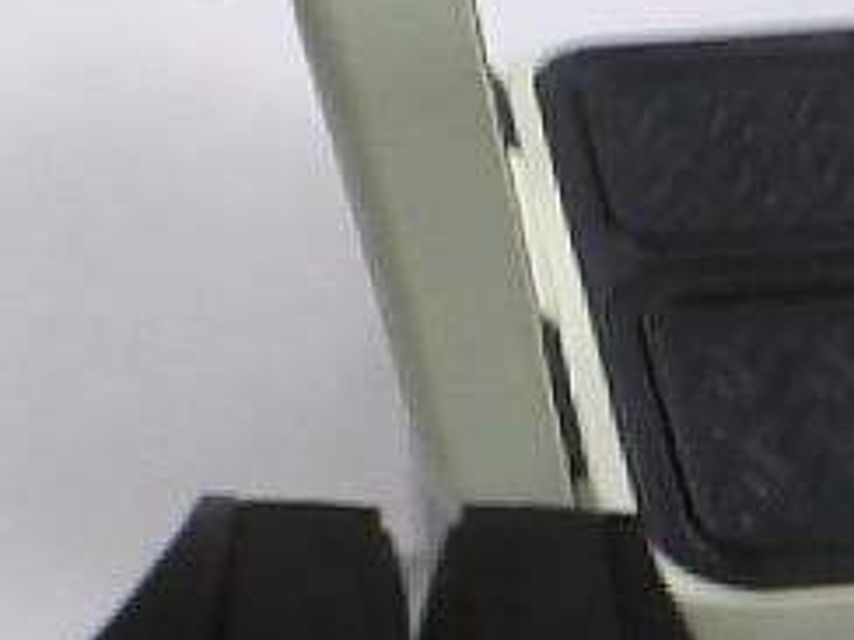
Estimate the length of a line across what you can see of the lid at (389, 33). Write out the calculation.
Actual size ≈ 3.0 cm
Opposite edges: (311, 49), (479, 15)
Size in pixels = √((479 − 311)² + (49 − 15)²) = 171 px
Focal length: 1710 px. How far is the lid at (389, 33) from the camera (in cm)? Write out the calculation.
Distance = focal length × actual size ÷ size in pixels = 1710 × 3.0 ÷ 171 = 30.0 cm
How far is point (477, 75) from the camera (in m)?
0.30
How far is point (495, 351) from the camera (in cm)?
34.1
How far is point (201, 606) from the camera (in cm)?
10.1
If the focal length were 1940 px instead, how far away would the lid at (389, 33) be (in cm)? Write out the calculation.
Distance = focal length × actual size ÷ size in pixels = 1940 × 3.0 ÷ 171 = 34.0 cm
